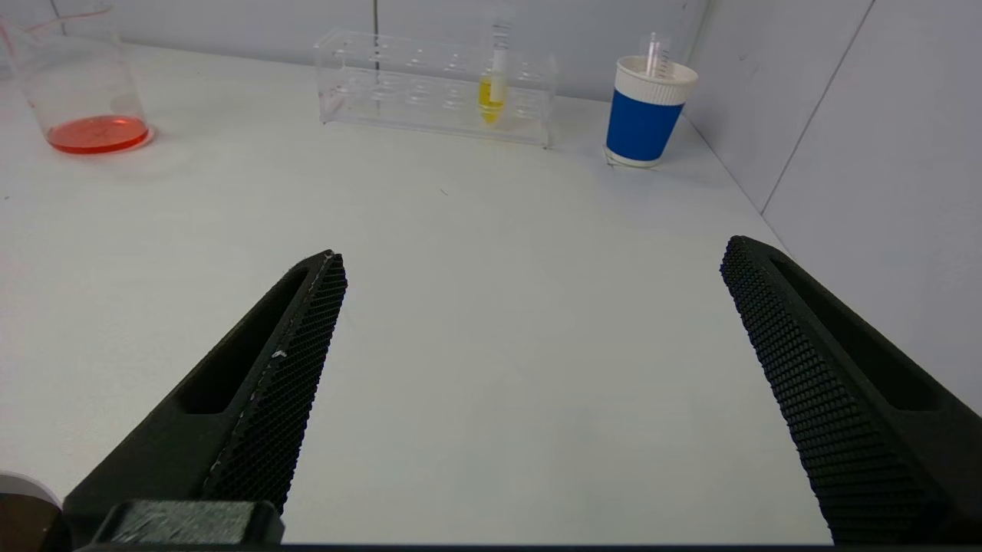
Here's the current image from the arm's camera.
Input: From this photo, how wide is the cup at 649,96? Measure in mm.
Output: 63 mm, roughly.
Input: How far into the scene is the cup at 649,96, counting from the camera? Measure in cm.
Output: It's 46.0 cm away.
